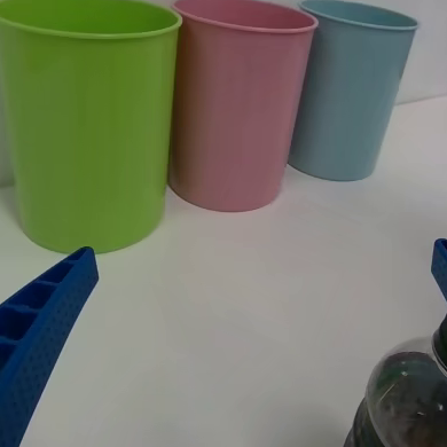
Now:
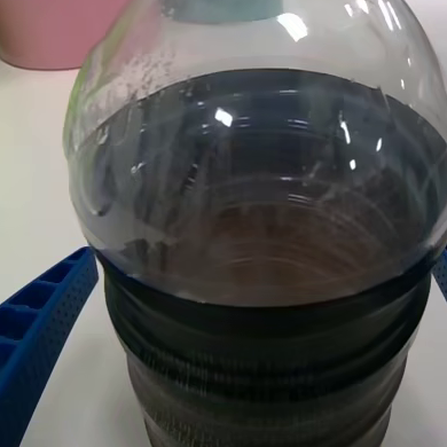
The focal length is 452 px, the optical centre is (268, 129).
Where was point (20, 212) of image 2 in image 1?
[211, 337]
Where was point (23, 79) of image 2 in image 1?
[191, 213]
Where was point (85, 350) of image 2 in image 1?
out of view
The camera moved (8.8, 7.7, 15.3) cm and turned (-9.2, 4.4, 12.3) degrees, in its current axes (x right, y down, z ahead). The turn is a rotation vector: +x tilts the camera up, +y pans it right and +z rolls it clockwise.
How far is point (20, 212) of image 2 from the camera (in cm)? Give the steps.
Same point in image 1: (211, 337)
Lens distortion: small
With the camera's turn undone = (211, 337) rotated by (9.2, -4.4, -12.3) degrees = (216, 267)
Disparity in x = 216 - 20 = 196 px
Pixels from centre = 216 - 268 = -52 px
Depth = (focal length * move right - pixels from centre * move ahead) / disparity = (452 * 8.8 - (-52) * 15.3) / 196 = (3977.6 - (-795.6)) / 196 = 4773.2 / 196 = 24.4 cm
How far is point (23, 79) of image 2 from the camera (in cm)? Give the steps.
Same point in image 1: (191, 213)
Lens distortion: small
With the camera's turn undone = (191, 213) rotated by (9.2, -4.4, -12.3) degrees = (169, 159)
Disparity in x = 169 - 23 = 146 px
Pixels from centre = 169 - 268 = -99 px
Depth = (focal length * move right - pixels from centre * move ahead) / disparity = (452 * 8.8 - (-99) * 15.3) / 146 = (3977.6 - (-1514.7)) / 146 = 5492.3 / 146 = 37.6 cm
